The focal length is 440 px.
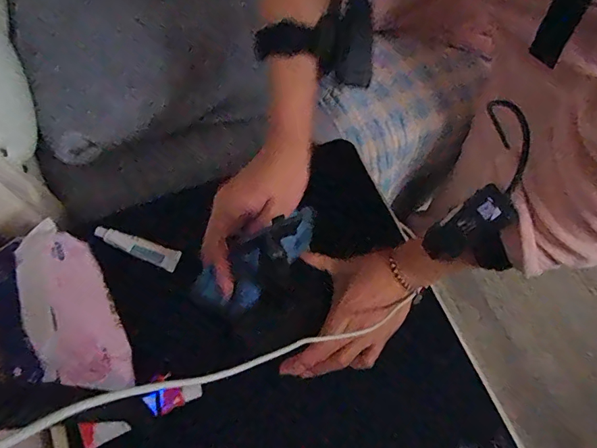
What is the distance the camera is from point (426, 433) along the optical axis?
442 millimetres

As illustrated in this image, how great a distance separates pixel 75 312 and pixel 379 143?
0.453 m

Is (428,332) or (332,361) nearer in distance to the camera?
(332,361)

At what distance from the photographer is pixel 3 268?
40.7 cm

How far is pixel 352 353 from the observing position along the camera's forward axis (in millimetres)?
426

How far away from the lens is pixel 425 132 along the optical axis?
2.217ft

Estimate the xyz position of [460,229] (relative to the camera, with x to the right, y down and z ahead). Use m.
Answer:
(0.126, 0.004, 0.336)

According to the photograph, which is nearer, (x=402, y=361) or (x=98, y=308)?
(x=98, y=308)

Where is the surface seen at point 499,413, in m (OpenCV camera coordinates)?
(0.203, 0.190, 0.434)

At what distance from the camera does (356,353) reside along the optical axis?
1.403 ft

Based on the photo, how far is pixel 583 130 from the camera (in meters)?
0.288

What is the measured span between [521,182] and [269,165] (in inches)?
7.92

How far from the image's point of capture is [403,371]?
47.4 cm

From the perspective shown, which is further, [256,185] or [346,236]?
[346,236]

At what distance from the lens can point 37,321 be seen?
392 millimetres

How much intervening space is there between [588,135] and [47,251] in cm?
44.9

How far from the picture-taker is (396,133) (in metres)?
0.653

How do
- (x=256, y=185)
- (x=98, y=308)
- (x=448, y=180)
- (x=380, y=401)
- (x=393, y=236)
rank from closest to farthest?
(x=256, y=185)
(x=98, y=308)
(x=380, y=401)
(x=393, y=236)
(x=448, y=180)

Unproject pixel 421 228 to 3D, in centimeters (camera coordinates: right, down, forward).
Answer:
(21.7, 0.8, 76.7)

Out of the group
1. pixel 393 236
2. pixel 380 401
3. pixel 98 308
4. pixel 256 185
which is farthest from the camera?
pixel 393 236

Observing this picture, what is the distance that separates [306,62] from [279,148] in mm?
78

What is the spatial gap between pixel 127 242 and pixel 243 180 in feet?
0.578

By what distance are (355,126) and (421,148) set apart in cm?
13.0
